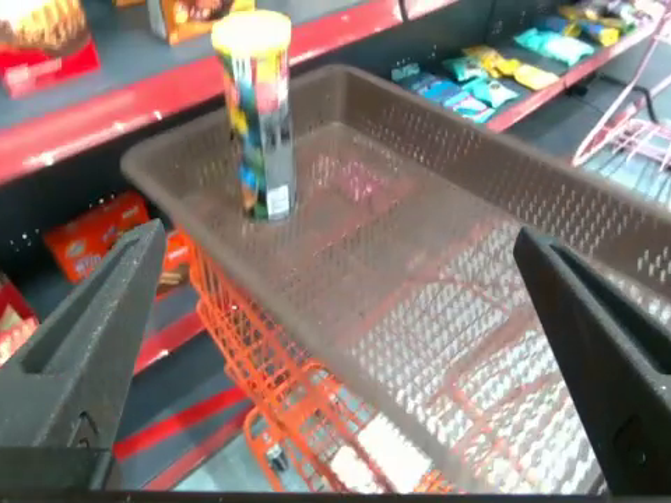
depth of the spot at <408, 287>
Write numbers in words.
Answer: twenty inches
Need depth of the spot at <519, 404> from the camera. Write numbers in words.
Answer: sixteen inches
Depth to the spot at <484, 372>, please. Write numbers in words.
Answer: seventeen inches
What depth does the camera see the spot at <484, 330> at? Write numbers in words.
Answer: nineteen inches
